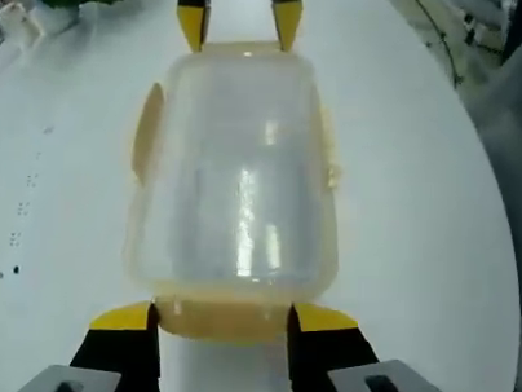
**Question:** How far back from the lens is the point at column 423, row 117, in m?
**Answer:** around 0.291 m

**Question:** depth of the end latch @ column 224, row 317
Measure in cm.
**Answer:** around 11.4 cm

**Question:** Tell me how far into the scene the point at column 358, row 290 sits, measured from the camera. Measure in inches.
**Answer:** around 8.6 in

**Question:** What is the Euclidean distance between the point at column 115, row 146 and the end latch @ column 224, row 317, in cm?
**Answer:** around 25.9 cm

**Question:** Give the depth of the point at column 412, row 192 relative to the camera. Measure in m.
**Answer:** around 0.253 m

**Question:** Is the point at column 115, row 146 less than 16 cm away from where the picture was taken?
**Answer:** no

